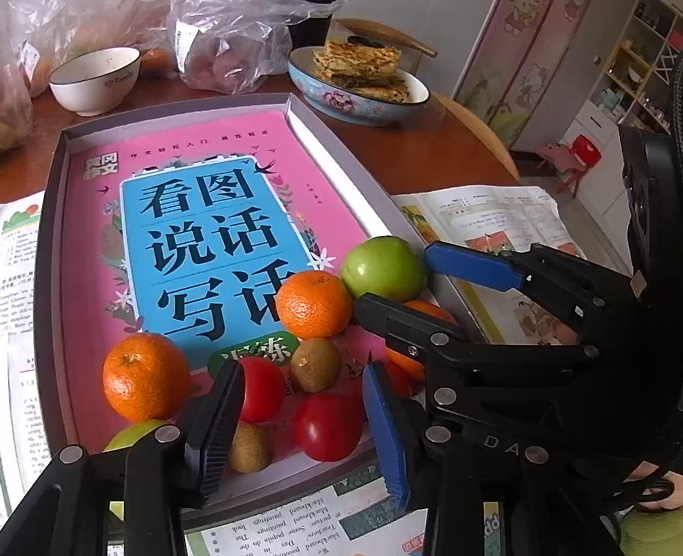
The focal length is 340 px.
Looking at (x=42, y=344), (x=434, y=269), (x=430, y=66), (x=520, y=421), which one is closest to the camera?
(x=520, y=421)

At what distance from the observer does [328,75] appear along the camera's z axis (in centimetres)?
33.2

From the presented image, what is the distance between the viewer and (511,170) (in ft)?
1.598

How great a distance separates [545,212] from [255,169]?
0.374 meters

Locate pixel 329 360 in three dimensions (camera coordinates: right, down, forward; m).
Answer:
(-0.005, 0.039, 0.156)

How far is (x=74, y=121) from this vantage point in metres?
0.259

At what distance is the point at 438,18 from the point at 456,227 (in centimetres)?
132.9

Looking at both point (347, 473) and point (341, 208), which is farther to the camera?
point (341, 208)

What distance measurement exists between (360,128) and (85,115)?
0.320 meters

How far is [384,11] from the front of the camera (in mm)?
974

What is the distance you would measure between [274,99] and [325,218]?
0.149 meters

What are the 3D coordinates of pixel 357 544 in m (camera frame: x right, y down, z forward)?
(0.012, 0.135, 0.132)

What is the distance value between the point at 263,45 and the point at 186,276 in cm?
29.2

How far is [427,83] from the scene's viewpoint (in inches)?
53.41

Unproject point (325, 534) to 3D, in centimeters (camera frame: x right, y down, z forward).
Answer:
(-0.4, 12.7, 13.2)

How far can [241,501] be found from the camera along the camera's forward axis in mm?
115

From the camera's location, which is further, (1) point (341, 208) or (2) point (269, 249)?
(1) point (341, 208)

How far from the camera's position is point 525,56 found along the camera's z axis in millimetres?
1382

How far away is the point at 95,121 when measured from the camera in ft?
0.682

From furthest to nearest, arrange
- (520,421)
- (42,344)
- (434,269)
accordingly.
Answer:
(434,269) > (42,344) > (520,421)

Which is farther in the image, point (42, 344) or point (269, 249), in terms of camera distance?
point (269, 249)

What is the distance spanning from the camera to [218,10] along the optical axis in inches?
10.22

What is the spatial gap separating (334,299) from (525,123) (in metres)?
2.433
